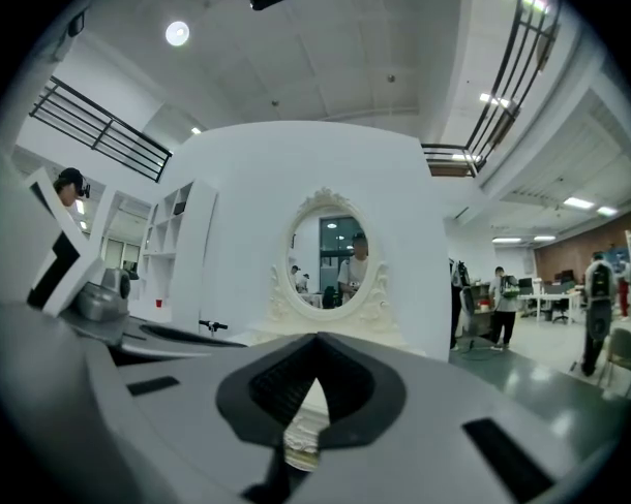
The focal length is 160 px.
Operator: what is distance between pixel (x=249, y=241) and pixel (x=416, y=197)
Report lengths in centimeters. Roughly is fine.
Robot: 103
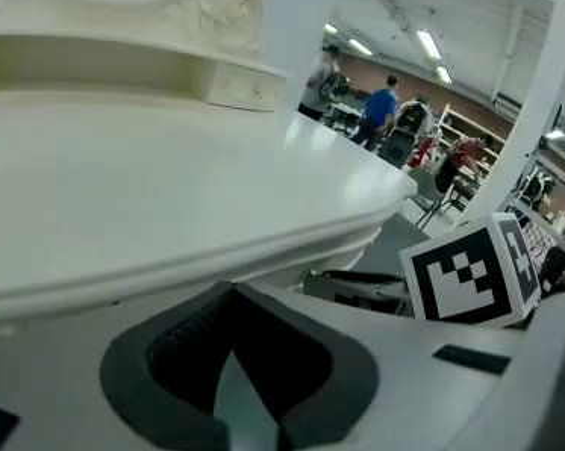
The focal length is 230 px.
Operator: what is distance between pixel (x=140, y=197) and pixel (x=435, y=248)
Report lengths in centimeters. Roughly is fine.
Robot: 19
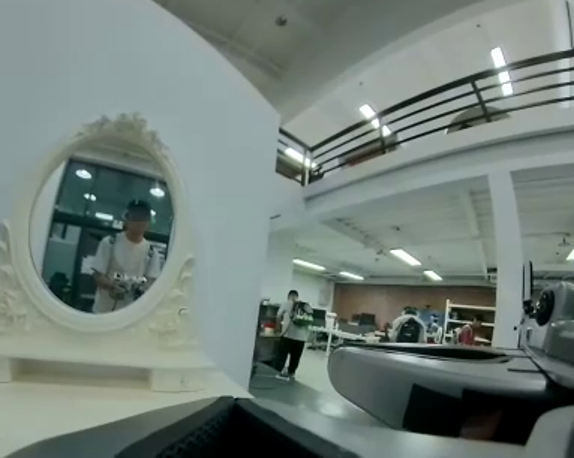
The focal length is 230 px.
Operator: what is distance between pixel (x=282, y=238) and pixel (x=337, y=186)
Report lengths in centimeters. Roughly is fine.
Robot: 190
